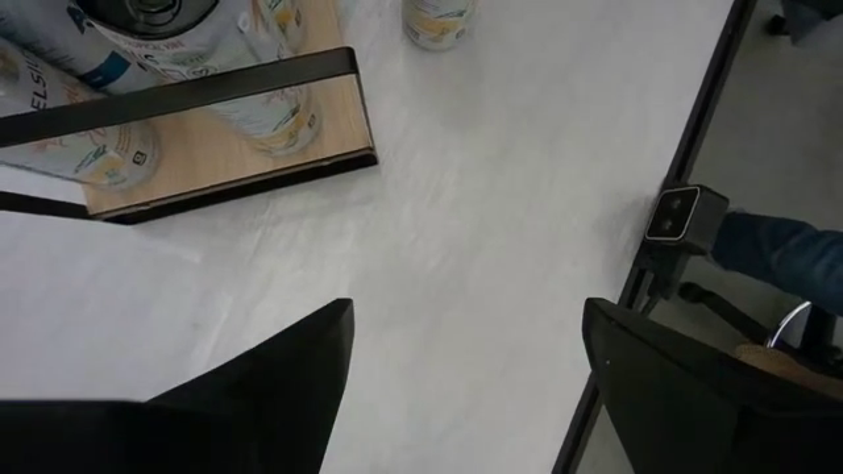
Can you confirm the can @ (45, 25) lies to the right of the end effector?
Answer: Nope.
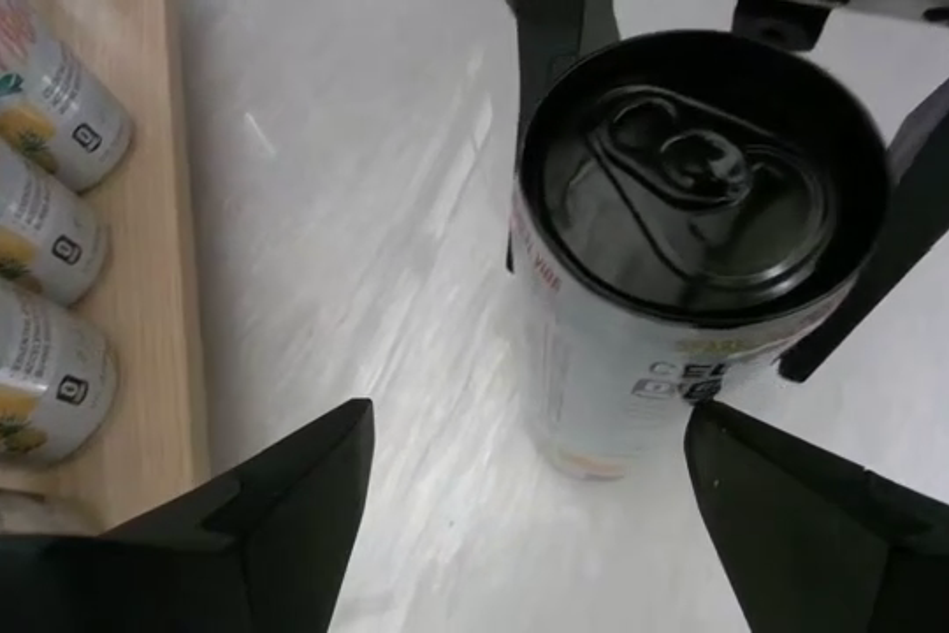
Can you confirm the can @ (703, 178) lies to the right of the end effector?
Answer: Yep.
